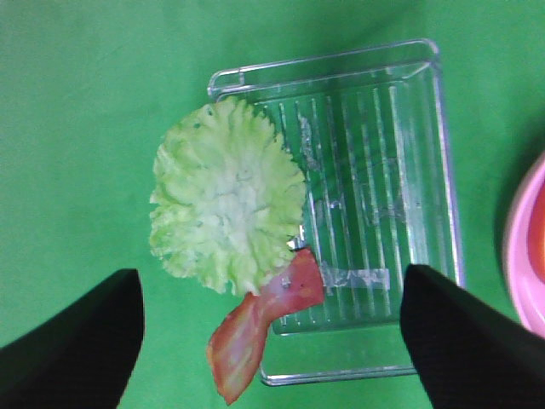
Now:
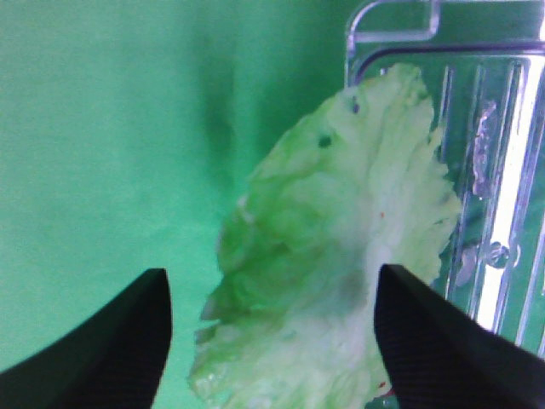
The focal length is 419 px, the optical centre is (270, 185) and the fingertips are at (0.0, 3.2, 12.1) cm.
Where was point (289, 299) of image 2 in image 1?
[195, 199]
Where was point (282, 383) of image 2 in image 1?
[200, 253]
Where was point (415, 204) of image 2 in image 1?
[274, 172]
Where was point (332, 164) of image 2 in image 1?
[203, 135]
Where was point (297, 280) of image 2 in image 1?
[197, 192]
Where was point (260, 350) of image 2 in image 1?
[184, 231]
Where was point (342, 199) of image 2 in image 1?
[213, 154]
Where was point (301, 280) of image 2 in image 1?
[200, 192]
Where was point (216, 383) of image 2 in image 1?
[164, 248]
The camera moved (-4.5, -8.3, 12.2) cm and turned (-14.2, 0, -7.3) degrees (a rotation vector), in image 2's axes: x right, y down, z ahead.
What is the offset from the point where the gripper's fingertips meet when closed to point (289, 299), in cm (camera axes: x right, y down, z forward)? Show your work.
Match in image 1: (195, 199)
Lens distortion: small
With the camera's turn undone = (195, 199) rotated by (14.2, 0, 7.3) degrees = (199, 84)
Parallax in y = 84 - 299 = -215 px
Pixels from centre = 84 - 185 = -101 px
Depth = (focal length * move down - pixels from centre * move ahead) / parallax = (419 * (-8.3) - (-101) * 12.2) / (-215) = (-3477.7 - (-1232.2)) / (-215) = -2245.5 / (-215) = 10.4 cm
Right of the camera = (x - centre x) * depth / focal length = (289 - 270) * 10.4 / 419 = 0.5 cm
Down from the camera = (y - centre y) * depth / focal length = (299 - 185) * 10.4 / 419 = 2.8 cm
Offset = (right, down, depth) - fingertips = (0.5, 2.8, 10.4) - (0.0, 3.2, 12.1) = (0.5, -0.4, -1.7) cm
Would the fingertips close on that exact spot? yes
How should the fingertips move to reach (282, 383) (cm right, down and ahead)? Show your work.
Match in image 1: (200, 253)
Lens distortion: small
With the camera's turn undone = (200, 253) rotated by (14.2, 0, 7.3) degrees = (199, 139)
Parallax in y = 139 - 383 = -244 px
Pixels from centre = 139 - 185 = -46 px
Depth = (focal length * move down - pixels from centre * move ahead) / parallax = (419 * (-8.3) - (-46) * 12.2) / (-244) = (-3477.7 - (-561.2)) / (-244) = -2916.5 / (-244) = 12.0 cm
Right of the camera = (x - centre x) * depth / focal length = (282 - 270) * 12.0 / 419 = 0.3 cm
Down from the camera = (y - centre y) * depth / focal length = (383 - 185) * 12.0 / 419 = 5.7 cm
Offset = (right, down, depth) - fingertips = (0.3, 5.7, 12.0) - (0.0, 3.2, 12.1) = (0.3, 2.5, -0.1) cm
Would the fingertips close on that exact spot? no
